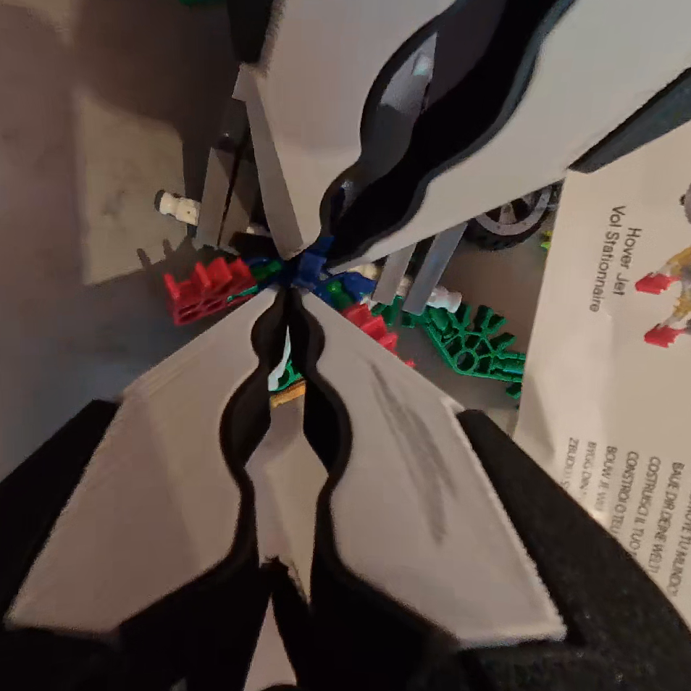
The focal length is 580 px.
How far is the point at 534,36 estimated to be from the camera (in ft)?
0.291

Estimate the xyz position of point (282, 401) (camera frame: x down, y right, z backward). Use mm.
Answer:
(18, -22, -182)

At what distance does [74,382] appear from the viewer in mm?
154

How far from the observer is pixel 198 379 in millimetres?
99

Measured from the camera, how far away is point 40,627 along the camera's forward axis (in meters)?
0.059

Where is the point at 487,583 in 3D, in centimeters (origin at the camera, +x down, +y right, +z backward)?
(2.8, 1.6, -7.0)

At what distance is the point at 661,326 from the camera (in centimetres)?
11.6

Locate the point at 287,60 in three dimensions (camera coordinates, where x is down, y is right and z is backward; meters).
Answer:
(-0.044, -0.010, -0.092)

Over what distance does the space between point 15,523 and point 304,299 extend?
0.244ft

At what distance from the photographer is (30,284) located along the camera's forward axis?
14.7 cm

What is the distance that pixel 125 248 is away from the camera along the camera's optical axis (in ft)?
0.518

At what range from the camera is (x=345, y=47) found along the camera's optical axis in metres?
0.090

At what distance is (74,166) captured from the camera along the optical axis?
15.0 centimetres
